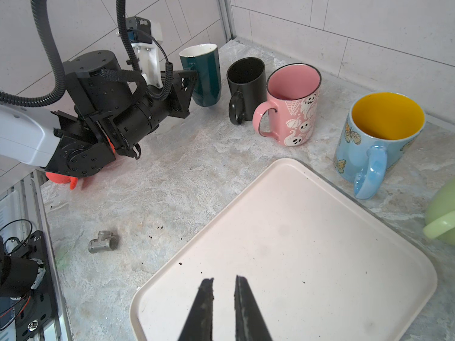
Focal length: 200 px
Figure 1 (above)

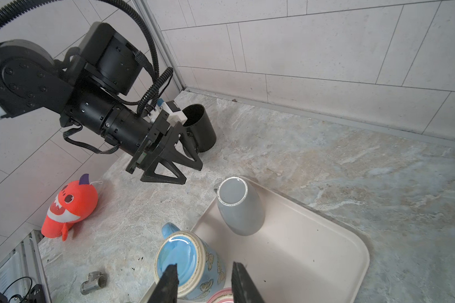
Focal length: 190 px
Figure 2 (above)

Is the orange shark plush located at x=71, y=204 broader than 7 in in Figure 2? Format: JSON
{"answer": false}
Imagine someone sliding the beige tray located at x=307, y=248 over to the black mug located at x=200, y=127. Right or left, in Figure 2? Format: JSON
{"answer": "left"}
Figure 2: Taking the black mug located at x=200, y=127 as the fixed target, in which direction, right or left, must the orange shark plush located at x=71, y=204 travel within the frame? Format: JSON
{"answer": "right"}
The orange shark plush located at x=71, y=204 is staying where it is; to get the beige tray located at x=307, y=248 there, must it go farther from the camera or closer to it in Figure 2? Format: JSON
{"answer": "farther"}
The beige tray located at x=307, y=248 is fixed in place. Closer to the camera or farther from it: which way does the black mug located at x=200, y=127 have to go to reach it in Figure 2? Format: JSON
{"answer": "closer"}
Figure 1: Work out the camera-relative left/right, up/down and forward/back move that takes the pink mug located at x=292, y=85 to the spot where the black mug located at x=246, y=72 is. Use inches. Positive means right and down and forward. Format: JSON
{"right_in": -3.0, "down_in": -2.3, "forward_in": 3.1}
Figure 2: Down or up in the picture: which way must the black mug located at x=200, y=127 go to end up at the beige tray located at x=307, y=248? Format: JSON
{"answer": "down"}
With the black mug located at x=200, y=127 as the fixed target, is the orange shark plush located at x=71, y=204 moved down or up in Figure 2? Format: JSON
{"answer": "up"}
